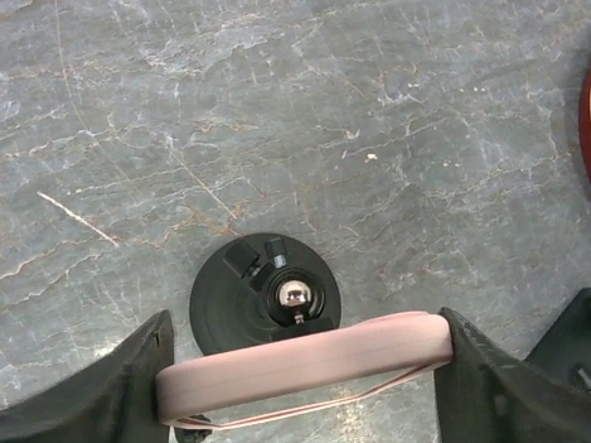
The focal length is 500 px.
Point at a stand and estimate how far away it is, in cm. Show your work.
Pixel: (229, 319)
Endpoints: (189, 303), (331, 273)
Span in the image = √((331 − 189)² + (303 − 273)²) = 145 px
Real span ≈ 10.8 cm
Distance = focal length × real span / span in the image = 500 × 10.8 / 145 = 37.2 cm
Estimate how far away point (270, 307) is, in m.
0.204
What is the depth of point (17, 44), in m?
0.371
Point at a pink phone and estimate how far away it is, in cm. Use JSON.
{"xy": [324, 355], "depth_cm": 11.4}
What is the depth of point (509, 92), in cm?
43.9
